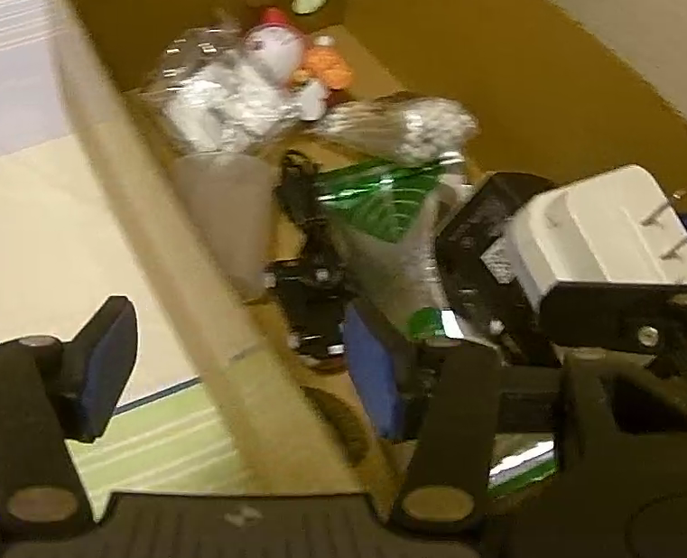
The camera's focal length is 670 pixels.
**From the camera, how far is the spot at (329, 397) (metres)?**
0.32 m

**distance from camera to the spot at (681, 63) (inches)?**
29 in

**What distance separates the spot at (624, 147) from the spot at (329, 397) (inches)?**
7 in

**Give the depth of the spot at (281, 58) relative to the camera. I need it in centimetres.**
38 cm

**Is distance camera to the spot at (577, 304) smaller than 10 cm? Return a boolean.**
false

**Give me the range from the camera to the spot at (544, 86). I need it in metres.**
0.33 m

